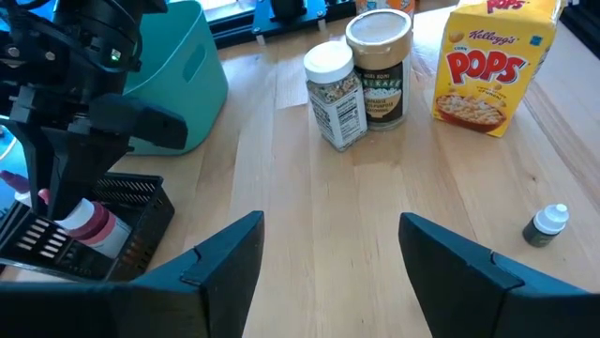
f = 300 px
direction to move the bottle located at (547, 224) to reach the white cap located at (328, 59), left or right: left
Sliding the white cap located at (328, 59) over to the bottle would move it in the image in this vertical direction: down.
